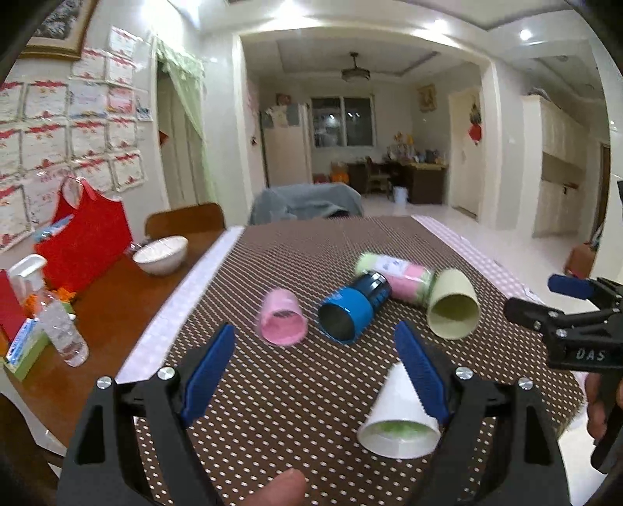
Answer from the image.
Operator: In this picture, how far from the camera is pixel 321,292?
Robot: Approx. 0.44 meters.
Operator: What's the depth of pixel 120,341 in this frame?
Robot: Approx. 0.31 meters.
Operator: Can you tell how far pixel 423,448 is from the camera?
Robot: Approx. 0.16 meters.
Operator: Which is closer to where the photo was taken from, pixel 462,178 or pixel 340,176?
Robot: Pixel 462,178.
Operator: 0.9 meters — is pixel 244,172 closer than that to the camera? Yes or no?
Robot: No.
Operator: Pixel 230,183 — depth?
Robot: Approx. 2.25 meters.
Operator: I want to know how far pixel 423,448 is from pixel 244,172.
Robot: Approx. 2.46 meters.
